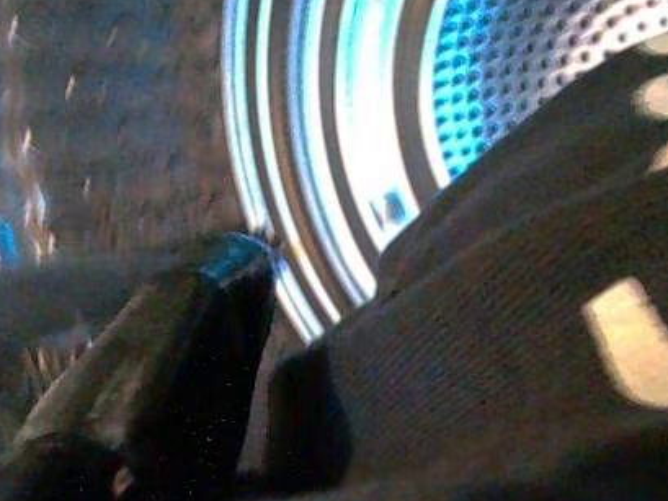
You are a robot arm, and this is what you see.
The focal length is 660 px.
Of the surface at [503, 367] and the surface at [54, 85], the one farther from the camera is the surface at [54, 85].
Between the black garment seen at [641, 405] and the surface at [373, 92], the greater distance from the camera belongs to the surface at [373, 92].
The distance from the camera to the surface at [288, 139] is 20.3 in.
